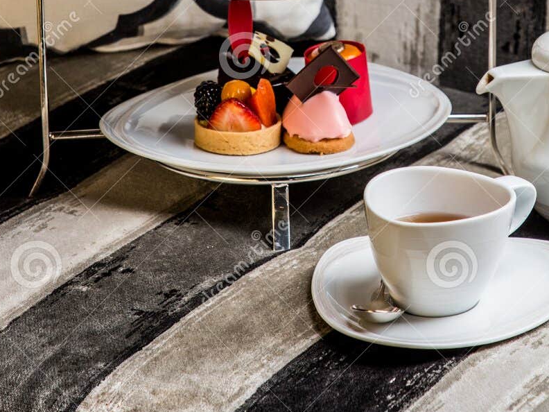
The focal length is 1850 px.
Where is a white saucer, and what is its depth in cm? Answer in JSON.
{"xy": [486, 322], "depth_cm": 96.5}
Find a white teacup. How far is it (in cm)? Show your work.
Position in the image: (438, 243)
Endpoints: (380, 272), (528, 181)
Size in the image = sqrt((528 - 380)**2 + (272 - 181)**2) = 174 px
Real size ~ 9.0 cm
Depth = focal length * real size / size in the image = 1850 * 9.0 / 174 = 95.7 cm
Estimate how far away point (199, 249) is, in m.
1.06
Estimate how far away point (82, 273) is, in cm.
103.2
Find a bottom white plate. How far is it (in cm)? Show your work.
Position in the image: (180, 154)
Endpoints: (107, 136), (448, 116)
Size in the image = sqrt((448 - 107)**2 + (136 - 116)**2) = 342 px
Real size ~ 20.4 cm
Depth = focal length * real size / size in the image = 1850 * 20.4 / 342 = 110.4 cm
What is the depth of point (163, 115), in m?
1.14
